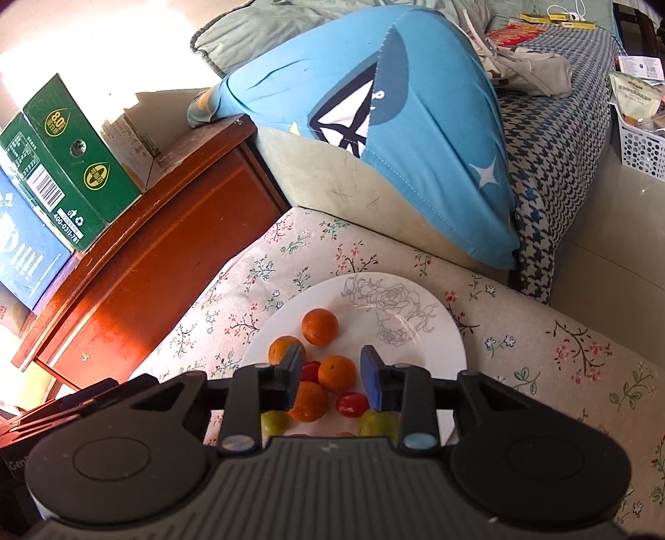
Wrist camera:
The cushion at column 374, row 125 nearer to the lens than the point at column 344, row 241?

yes

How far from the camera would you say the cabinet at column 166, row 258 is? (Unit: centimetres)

Roughly 37.3 cm from the viewpoint.

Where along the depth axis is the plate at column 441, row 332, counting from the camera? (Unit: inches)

Looks like 8.5 in.

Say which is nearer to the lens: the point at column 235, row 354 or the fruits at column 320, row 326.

Should be the fruits at column 320, row 326.

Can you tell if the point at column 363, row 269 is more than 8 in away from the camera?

yes

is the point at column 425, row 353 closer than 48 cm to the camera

yes

